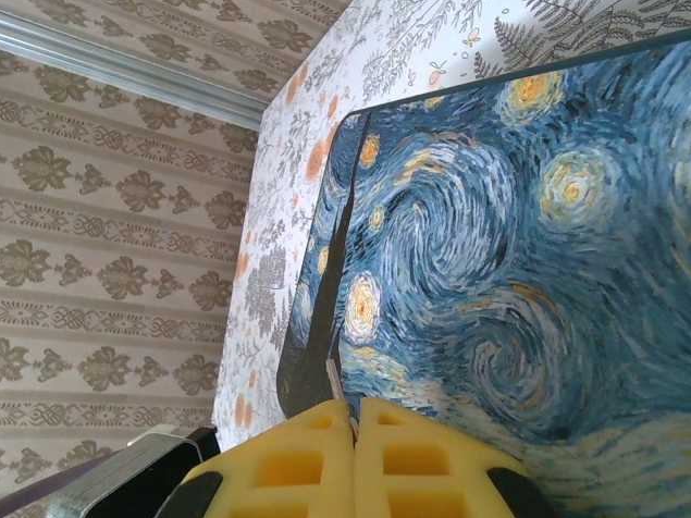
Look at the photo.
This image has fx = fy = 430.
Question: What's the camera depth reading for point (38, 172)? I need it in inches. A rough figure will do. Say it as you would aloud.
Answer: twenty-five inches

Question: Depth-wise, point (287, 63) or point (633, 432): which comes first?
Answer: point (633, 432)

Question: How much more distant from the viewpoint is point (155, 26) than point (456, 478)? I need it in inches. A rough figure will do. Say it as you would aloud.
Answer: twenty inches

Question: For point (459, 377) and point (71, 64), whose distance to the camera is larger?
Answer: point (71, 64)

